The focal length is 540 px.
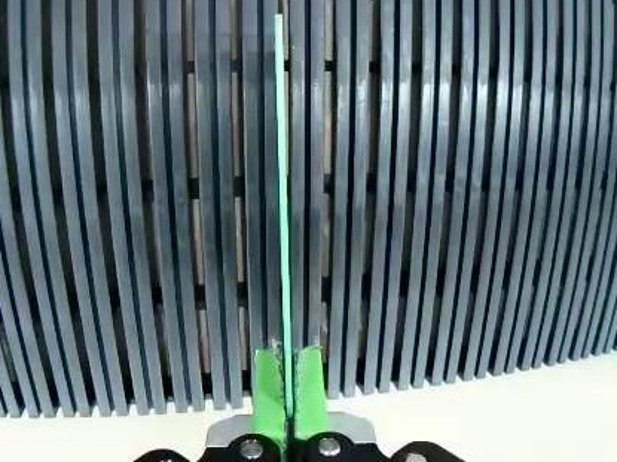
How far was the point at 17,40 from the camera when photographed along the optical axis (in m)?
0.152

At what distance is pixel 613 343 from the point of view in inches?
9.80

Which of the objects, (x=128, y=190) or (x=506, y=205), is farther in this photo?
(x=506, y=205)

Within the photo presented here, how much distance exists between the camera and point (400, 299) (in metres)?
0.216

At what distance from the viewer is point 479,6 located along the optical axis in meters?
0.182

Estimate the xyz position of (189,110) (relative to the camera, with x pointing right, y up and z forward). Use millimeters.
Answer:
(-40, 41, 176)

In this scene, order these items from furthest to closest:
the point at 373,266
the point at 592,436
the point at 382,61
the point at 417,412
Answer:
the point at 592,436 > the point at 417,412 > the point at 373,266 > the point at 382,61

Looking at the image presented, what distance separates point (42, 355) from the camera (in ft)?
0.623

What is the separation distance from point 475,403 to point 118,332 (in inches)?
6.62

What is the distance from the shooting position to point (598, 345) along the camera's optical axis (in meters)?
0.247

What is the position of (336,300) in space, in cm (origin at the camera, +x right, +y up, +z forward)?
(1.1, -2.7, 20.6)

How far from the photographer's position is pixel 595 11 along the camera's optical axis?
0.190 metres

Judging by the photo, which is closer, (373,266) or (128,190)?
(128,190)

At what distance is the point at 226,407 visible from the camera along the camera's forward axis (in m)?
0.215

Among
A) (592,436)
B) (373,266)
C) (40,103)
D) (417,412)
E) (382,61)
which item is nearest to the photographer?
(40,103)

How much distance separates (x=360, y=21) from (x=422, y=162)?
2.23 inches

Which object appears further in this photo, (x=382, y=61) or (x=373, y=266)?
(x=373, y=266)

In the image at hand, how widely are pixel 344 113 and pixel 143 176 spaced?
73 millimetres

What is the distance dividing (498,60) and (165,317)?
0.159 meters

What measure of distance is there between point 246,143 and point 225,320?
2.66 inches

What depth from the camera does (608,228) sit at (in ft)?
0.738

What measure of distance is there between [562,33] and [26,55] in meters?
0.202

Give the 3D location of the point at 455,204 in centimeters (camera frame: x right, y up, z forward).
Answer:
(5.7, 1.0, 20.4)
